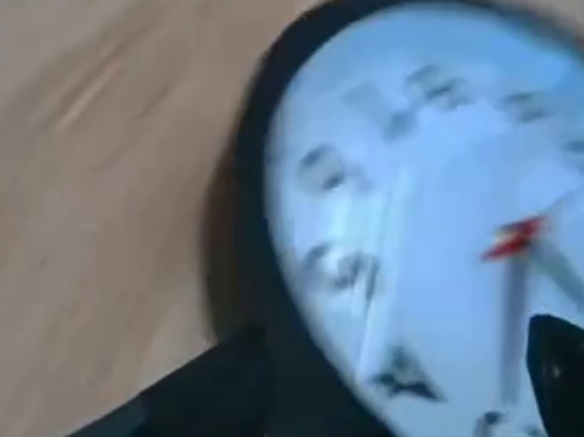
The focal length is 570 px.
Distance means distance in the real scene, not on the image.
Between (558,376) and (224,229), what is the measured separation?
0.115 m

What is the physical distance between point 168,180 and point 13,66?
2.28 inches

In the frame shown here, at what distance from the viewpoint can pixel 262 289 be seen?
0.451ft

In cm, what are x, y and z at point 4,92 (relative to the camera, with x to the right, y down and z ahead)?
(-8.4, -3.7, 18.0)

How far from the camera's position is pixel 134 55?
0.663 ft

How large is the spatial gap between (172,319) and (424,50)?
12.1cm

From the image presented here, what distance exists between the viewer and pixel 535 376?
0.306ft

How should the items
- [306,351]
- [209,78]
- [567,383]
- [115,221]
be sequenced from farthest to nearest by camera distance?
[209,78] > [115,221] > [306,351] > [567,383]

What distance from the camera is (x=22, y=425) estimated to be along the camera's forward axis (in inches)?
5.42

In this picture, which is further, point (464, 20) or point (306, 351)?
point (464, 20)

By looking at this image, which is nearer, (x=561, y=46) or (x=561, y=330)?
(x=561, y=330)

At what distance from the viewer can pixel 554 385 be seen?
0.086 m

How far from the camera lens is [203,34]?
217 millimetres

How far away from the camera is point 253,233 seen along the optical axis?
14.3cm

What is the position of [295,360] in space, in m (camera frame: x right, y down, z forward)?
(0.001, 0.033, 0.131)

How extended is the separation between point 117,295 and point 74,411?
0.032 m

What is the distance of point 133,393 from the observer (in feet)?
0.487

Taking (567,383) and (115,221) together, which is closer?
(567,383)

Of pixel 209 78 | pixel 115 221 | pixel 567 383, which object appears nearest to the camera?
pixel 567 383

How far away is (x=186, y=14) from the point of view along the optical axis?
0.219 meters

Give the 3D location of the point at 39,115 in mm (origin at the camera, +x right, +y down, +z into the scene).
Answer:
(-74, -30, 180)

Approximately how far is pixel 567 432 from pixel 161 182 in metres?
0.136

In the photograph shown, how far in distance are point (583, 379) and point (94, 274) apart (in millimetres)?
127
